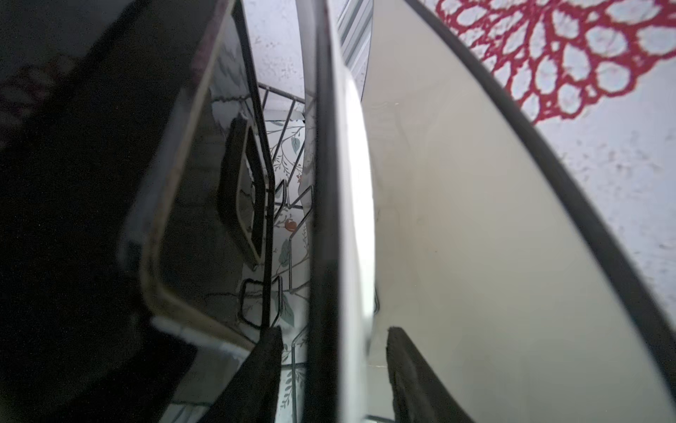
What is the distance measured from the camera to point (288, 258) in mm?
268

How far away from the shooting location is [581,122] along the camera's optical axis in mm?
216

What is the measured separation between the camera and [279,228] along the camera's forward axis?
0.280 meters

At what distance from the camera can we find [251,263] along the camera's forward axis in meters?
0.140

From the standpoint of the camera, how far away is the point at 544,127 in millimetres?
235

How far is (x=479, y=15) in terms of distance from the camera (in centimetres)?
25.5

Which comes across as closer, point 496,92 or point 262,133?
point 496,92

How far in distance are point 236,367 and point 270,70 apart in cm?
37.1

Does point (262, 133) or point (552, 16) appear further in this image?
point (552, 16)

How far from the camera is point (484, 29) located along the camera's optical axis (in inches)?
10.01

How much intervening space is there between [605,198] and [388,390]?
0.251 m

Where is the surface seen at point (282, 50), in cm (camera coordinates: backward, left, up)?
(-34.3, 7.8, 21.1)

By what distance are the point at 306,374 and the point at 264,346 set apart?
2.7cm

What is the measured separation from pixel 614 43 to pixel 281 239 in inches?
13.50

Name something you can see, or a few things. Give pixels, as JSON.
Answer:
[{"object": "dark plate", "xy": [189, 175]}]

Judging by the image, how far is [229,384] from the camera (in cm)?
6.5

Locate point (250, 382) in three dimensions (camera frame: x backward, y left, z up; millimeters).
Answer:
(-66, 24, -46)
